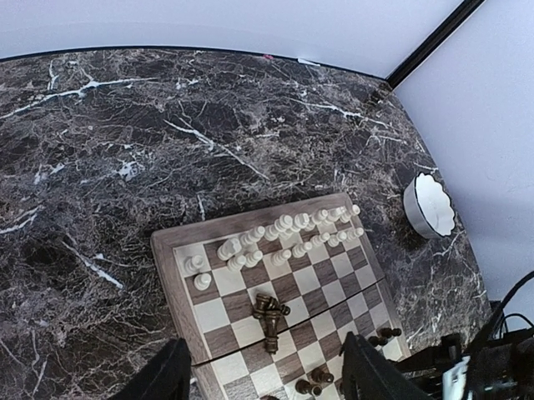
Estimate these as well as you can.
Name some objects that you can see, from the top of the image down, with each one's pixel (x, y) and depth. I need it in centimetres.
- white bowl: [428, 208], 52.9 cm
- white chess piece: [355, 210], 37.1 cm
- white chess piece: [334, 215], 35.5 cm
- white chess piece: [300, 221], 30.5 cm
- white chess piece: [283, 223], 29.9 cm
- white chess piece: [253, 236], 29.5 cm
- white chess piece: [316, 241], 34.8 cm
- white chess piece: [232, 246], 27.5 cm
- white chess piece: [299, 250], 32.8 cm
- white chess piece: [253, 258], 29.4 cm
- white chess piece: [278, 258], 31.3 cm
- white chess piece: [235, 263], 28.9 cm
- white chess piece: [193, 264], 26.2 cm
- wooden chessboard: [345, 281], 35.4 cm
- white chess piece: [202, 282], 26.1 cm
- dark brown chess piece: [272, 317], 28.2 cm
- dark brown chess piece: [386, 332], 33.7 cm
- dark brown chess piece: [375, 341], 32.2 cm
- dark brown chess piece: [303, 387], 26.6 cm

